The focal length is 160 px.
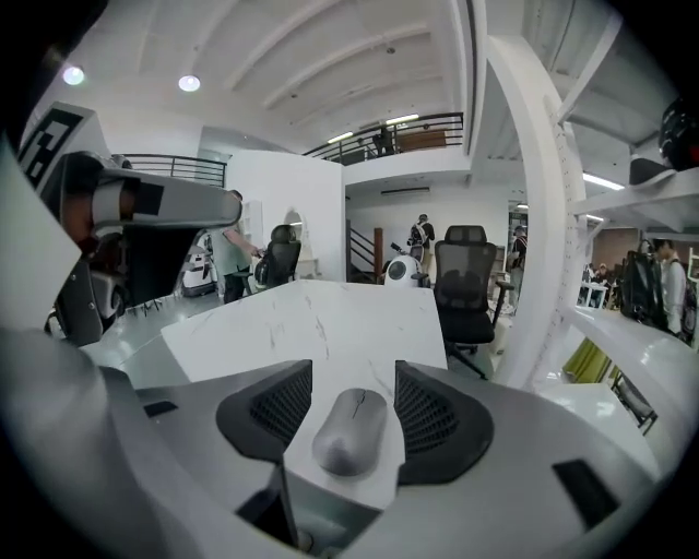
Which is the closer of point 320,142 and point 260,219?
point 260,219

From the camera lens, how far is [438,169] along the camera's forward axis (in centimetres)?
239.0

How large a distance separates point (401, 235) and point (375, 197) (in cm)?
130.8

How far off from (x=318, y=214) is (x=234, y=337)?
2.151m

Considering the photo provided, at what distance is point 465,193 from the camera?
310.3 centimetres

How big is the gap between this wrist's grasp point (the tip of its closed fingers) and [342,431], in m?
0.093

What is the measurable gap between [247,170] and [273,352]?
4264 mm

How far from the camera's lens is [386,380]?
221 mm

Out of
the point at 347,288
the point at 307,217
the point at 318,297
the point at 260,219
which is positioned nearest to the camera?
the point at 318,297

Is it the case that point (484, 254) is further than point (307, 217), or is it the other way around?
point (307, 217)

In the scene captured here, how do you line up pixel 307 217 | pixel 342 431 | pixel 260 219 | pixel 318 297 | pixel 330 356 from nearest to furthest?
pixel 342 431, pixel 330 356, pixel 318 297, pixel 307 217, pixel 260 219

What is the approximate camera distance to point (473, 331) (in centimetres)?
81.6

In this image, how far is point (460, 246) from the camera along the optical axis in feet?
3.927

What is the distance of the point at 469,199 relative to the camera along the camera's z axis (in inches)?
121.76

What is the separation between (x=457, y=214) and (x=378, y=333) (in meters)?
4.177

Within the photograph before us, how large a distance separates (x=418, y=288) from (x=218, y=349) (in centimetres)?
70.4

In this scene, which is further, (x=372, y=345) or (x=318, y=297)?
(x=318, y=297)

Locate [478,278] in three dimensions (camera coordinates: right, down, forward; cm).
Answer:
(100.4, -1.7, 109.8)

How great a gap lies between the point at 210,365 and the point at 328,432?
0.875 ft

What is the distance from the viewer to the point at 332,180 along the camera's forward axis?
1.965 meters

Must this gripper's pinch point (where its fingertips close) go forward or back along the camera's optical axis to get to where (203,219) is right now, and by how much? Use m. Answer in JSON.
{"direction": "back", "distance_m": 0.022}

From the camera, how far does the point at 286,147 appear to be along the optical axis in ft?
16.066

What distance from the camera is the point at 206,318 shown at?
1.386 ft

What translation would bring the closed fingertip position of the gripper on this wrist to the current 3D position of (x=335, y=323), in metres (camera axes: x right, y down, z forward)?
(-0.030, 0.055, 0.303)

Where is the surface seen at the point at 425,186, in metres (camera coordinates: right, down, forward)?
(1.822, -2.311, 3.480)

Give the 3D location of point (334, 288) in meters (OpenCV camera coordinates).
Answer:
(-0.069, 0.034, 0.723)

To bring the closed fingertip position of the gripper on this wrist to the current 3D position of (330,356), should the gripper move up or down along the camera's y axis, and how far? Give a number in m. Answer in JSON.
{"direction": "down", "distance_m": 0.085}
